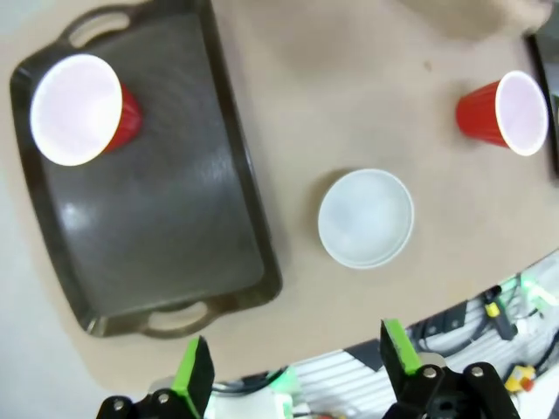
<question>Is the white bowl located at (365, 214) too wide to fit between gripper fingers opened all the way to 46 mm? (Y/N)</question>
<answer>Y</answer>
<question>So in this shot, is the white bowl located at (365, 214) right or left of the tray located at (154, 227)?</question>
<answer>right</answer>
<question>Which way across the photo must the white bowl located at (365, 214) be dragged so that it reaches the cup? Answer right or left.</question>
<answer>left</answer>
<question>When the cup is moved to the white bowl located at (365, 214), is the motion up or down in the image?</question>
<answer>down</answer>
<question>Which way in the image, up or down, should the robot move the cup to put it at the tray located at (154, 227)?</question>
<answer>down</answer>
